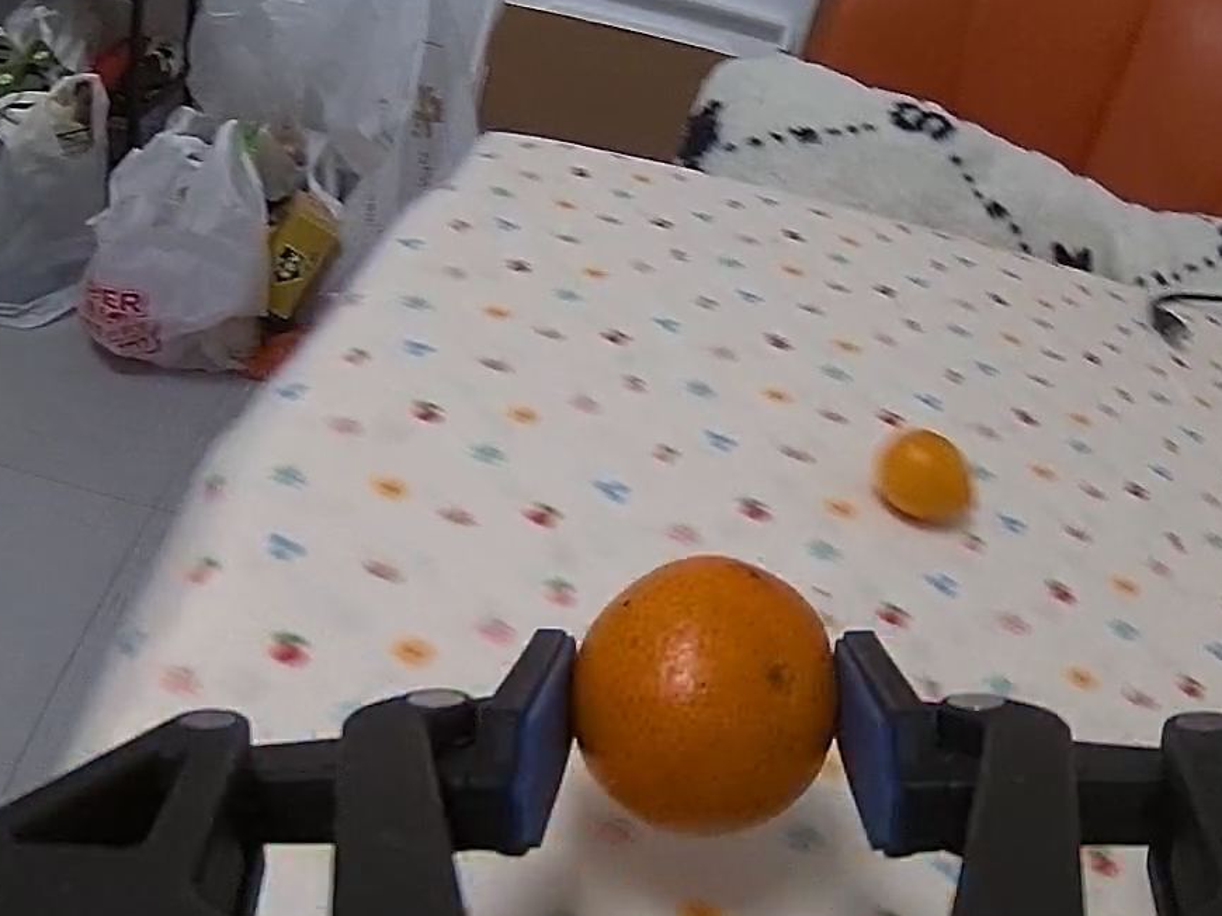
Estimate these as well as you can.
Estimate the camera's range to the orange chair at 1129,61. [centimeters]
about 80.8 cm
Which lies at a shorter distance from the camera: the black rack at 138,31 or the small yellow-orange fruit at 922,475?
the small yellow-orange fruit
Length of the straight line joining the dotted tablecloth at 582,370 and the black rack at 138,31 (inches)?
about 56.1 in
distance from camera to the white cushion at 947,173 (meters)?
about 0.734 m
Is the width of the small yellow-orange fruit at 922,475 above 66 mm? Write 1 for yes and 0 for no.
0
